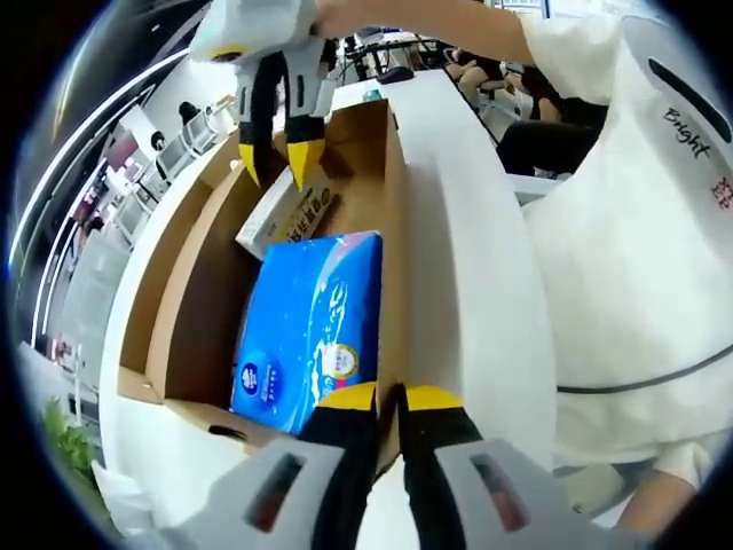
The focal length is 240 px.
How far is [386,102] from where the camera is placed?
0.196m

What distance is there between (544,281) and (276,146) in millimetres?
290

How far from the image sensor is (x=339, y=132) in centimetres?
23.0

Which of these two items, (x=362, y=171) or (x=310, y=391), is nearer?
(x=310, y=391)

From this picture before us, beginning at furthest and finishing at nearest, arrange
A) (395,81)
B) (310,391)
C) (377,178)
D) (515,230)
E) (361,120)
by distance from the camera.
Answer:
(395,81) → (377,178) → (361,120) → (515,230) → (310,391)

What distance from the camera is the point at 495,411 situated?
5.30 inches

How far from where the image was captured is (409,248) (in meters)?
0.209

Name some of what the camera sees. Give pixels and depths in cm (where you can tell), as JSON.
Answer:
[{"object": "soft blue tissue pack", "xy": [309, 321], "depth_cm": 13.6}, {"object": "open cardboard shoe box", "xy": [195, 287], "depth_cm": 15.1}, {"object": "long white carton", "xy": [281, 206], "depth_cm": 19.3}, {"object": "white shirt", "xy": [641, 229]}]

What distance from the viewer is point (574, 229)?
0.155m

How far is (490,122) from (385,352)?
201.2 centimetres

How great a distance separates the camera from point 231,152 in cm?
25.2

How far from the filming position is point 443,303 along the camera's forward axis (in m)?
0.181

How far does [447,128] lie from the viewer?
0.280 metres

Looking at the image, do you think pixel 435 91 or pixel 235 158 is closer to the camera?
pixel 235 158

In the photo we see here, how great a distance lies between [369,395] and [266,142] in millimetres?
218

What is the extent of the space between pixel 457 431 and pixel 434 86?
542mm

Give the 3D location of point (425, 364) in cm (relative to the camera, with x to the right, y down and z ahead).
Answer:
(3.4, 6.1, 16.4)

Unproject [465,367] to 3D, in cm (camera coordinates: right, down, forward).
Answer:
(6.2, 6.2, 15.5)
